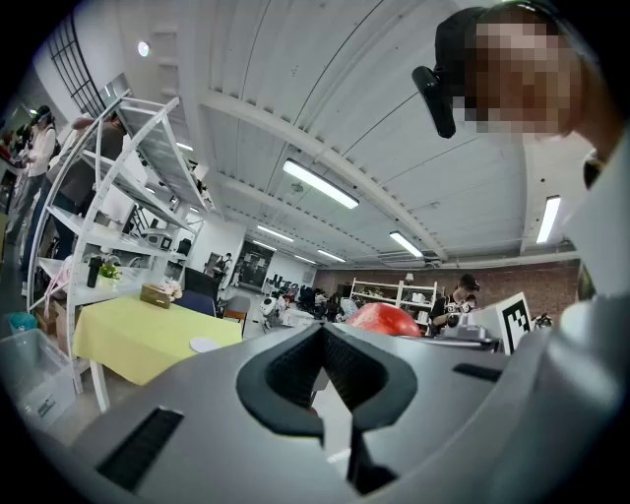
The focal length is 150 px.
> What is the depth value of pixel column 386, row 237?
3.62 m.
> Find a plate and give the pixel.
column 205, row 346
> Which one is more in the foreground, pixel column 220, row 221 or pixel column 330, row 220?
Pixel column 330, row 220.
